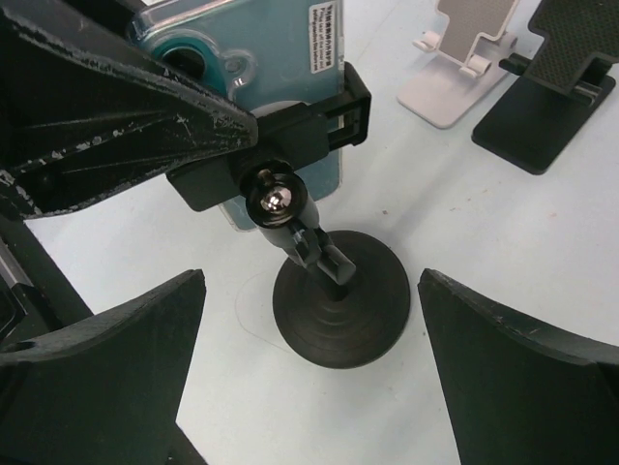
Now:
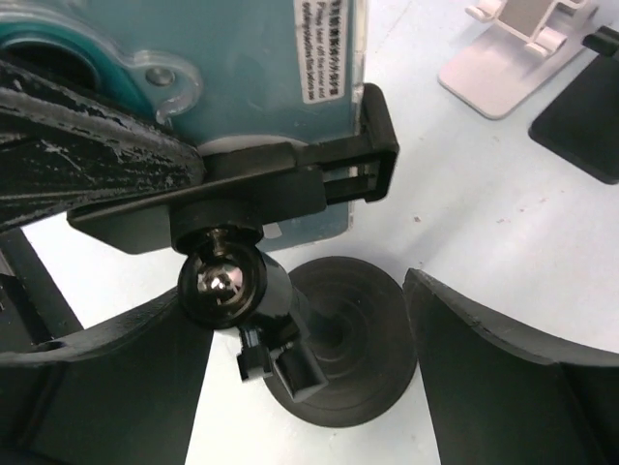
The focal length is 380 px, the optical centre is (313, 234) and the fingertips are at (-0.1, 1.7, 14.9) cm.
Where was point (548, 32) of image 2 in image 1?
[477, 58]
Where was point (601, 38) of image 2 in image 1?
[511, 61]
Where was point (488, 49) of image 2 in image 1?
[435, 74]
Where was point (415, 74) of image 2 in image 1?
[378, 95]
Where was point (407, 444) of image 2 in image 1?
[386, 393]
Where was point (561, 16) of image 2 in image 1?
[491, 46]
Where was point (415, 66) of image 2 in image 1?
[378, 89]
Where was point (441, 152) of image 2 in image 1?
[402, 157]
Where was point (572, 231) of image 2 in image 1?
[510, 213]
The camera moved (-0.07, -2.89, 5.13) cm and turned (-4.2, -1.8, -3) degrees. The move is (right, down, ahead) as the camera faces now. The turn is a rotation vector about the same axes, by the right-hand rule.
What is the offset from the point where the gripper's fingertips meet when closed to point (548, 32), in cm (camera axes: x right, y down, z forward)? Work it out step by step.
Match in image 1: (477, 58)
Lens distortion: small
Corrected for the turn = (477, 58) rotated by (4.2, 1.8, 3) degrees = (508, 30)
Shift in x = 508 - 548 = -40 px
Pixels from centre = 508 - 313 = 195 px
Depth = (focal length · move right - pixels from centre · move ahead) / shift = (380 · (-0.07) - 195 · 5.13) / (-40) = (-26.6 - 1000.35) / (-40) = -1026.95 / (-40) = 25.7 cm
Right of the camera ≈ 16.1 cm
Down from the camera ≈ -13.8 cm
From the fingertips = (right, down, depth) - fingertips = (16.1, -13.8, 25.7) - (-0.1, 1.7, 14.9) = (16.2, -15.5, 10.8) cm
Between the fingers? no
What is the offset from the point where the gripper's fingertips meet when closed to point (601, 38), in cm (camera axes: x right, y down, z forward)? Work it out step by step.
Match in image 1: (511, 61)
Lens distortion: small
Corrected for the turn = (511, 61) rotated by (4.2, 1.8, 3) degrees = (544, 34)
Shift in x = 544 - 601 = -57 px
Pixels from centre = 544 - 313 = 231 px
Depth = (focal length · move right - pixels from centre · move ahead) / shift = (380 · (-0.07) - 231 · 5.13) / (-57) = (-26.6 - 1185.03) / (-57) = -1211.63 / (-57) = 21.3 cm
Right of the camera ≈ 16.3 cm
Down from the camera ≈ -11.1 cm
From the fingertips = (right, down, depth) - fingertips = (16.3, -11.1, 21.3) - (-0.1, 1.7, 14.9) = (16.4, -12.8, 6.4) cm
Between the fingers? no
